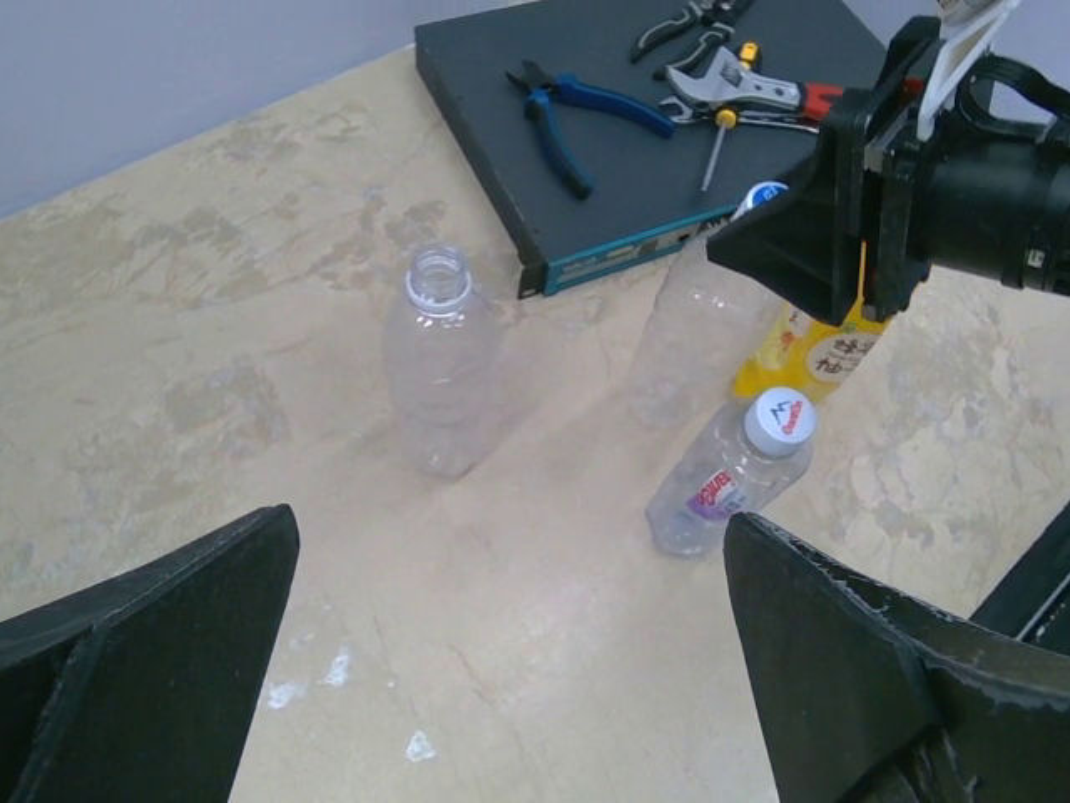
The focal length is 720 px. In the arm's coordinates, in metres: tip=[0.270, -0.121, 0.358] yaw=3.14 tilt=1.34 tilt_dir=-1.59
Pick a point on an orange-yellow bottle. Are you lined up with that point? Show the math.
Orange-yellow bottle: pixel (808, 355)
Going straight down, the gripper lands at: (480, 706)
Offset right in the picture ~ 0.204 m
Offset up in the picture ~ 0.207 m
Picture right, in the arm's axes = (cos(yaw), sin(yaw)) = (cos(3.14), sin(3.14)) = (-1.000, 0.002)
Picture up, in the arm's axes = (-sin(yaw), cos(yaw)) = (-0.002, -1.000)
Move = offset right * picture right + offset up * picture up = 0.204 * (-1.000, 0.002) + 0.207 * (-0.002, -1.000) = (-0.204, -0.207) m
Target = tip + move = (0.270, -0.121) + (-0.204, -0.207) = (0.066, -0.328) m
Distance to move = sqrt((-0.204)**2 + (-0.207)**2) = 0.291 m
Lined up (within 0.02 m)? 0.291 >= 0.02, so no
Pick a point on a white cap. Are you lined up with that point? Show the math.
White cap: pixel (778, 422)
Going straight down, the gripper lands at: (480, 706)
Offset right in the picture ~ 0.140 m
Offset up in the picture ~ 0.115 m
Picture right, in the arm's axes = (cos(yaw), sin(yaw)) = (cos(3.14), sin(3.14)) = (-1.000, 0.002)
Picture up, in the arm's axes = (-sin(yaw), cos(yaw)) = (-0.002, -1.000)
Move = offset right * picture right + offset up * picture up = 0.140 * (-1.000, 0.002) + 0.115 * (-0.002, -1.000) = (-0.140, -0.115) m
Target = tip + move = (0.270, -0.121) + (-0.140, -0.115) = (0.130, -0.236) m
Distance to move = sqrt((-0.140)**2 + (-0.115)**2) = 0.181 m
Lined up (within 0.02 m)? 0.181 >= 0.02, so no
